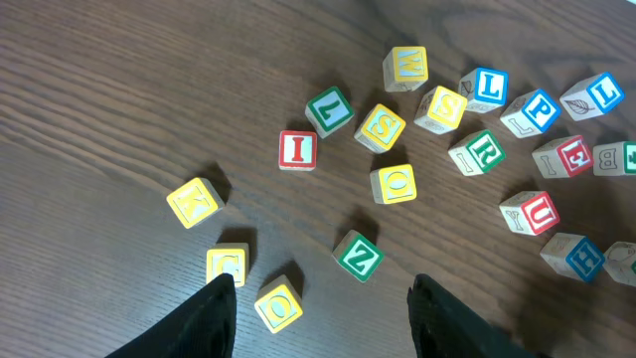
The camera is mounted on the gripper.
From the viewpoint of this photo, the block @ column 279, row 303 is 0.26 m away.
The span of the yellow wooden cube @ column 195, row 202 from edge to edge is 0.03 m.
In this image, the depth of the yellow wooden cube @ column 195, row 202 is roughly 0.25 m.
